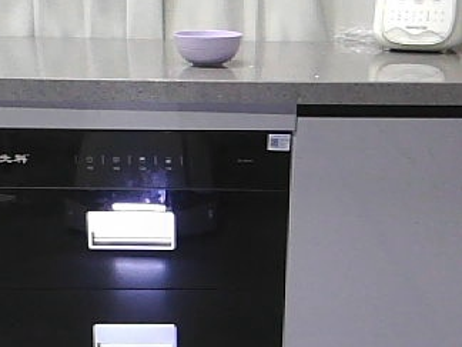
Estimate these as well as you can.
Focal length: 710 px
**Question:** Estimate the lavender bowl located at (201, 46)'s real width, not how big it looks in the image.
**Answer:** Roughly 2.5 in

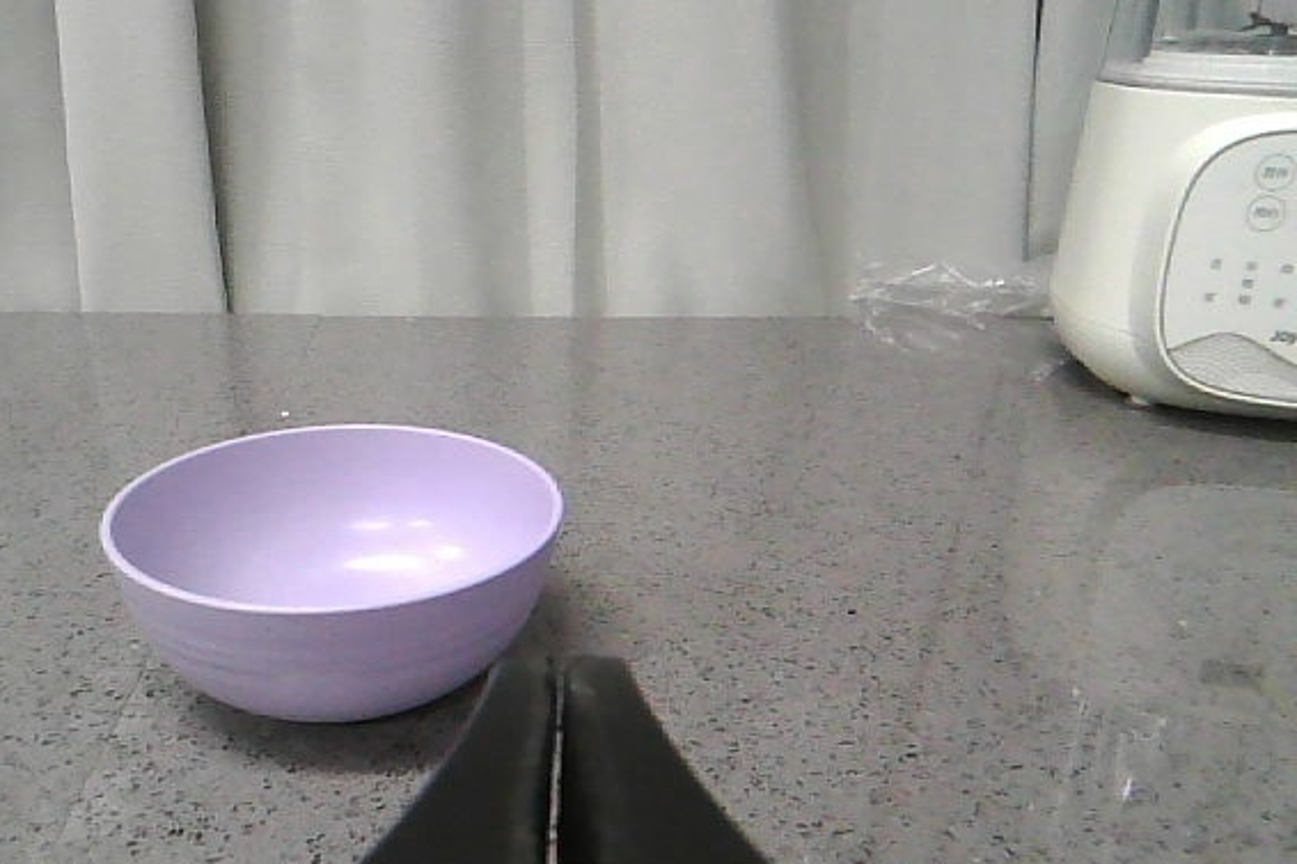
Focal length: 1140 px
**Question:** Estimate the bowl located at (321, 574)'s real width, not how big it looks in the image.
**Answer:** Roughly 4.5 in

